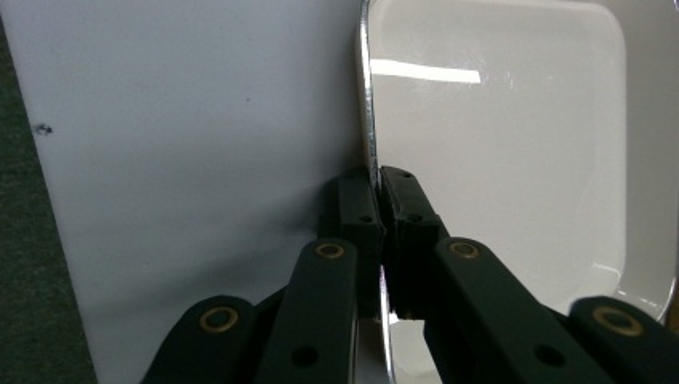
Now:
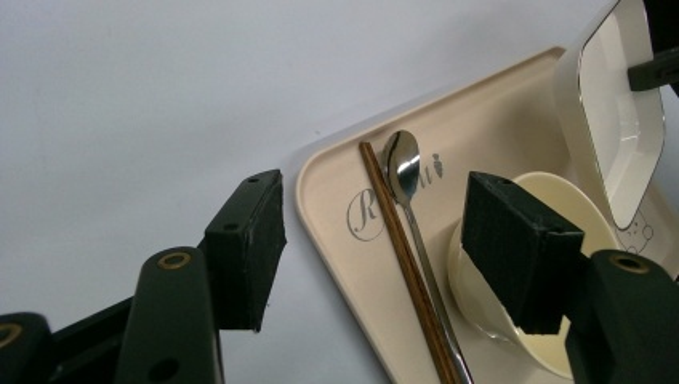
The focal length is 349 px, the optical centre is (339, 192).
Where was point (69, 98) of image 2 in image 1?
out of view
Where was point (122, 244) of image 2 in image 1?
[478, 23]
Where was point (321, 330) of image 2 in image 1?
[603, 237]
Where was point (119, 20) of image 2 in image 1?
out of view
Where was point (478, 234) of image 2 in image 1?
on the gripper
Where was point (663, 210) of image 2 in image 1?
out of view
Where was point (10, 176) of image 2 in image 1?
out of view
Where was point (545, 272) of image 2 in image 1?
on the gripper
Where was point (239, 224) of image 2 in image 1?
on the gripper
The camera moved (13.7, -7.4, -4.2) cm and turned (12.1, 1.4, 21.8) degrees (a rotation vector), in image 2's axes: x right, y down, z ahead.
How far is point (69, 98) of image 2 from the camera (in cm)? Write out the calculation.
Same point in image 1: out of view, so can't triangulate
Depth by eye ≈ 18.8 cm
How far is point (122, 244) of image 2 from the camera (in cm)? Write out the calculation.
Same point in image 1: (478, 23)
Lens distortion: small
Corrected for the turn = (478, 23) rotated by (-12.1, -1.4, -21.8) degrees = (404, 73)
Disparity in x = 404 − 122 = 282 px
Pixels from centre = 404 − 339 = 65 px
Depth = (focal length × move right − pixels from centre × move ahead) ÷ disparity = (349 × 13.7 − 65 × (-4.2)) ÷ 282 = (4781.3 − (-273)) ÷ 282 = 5054.3 ÷ 282 = 17.9 cm
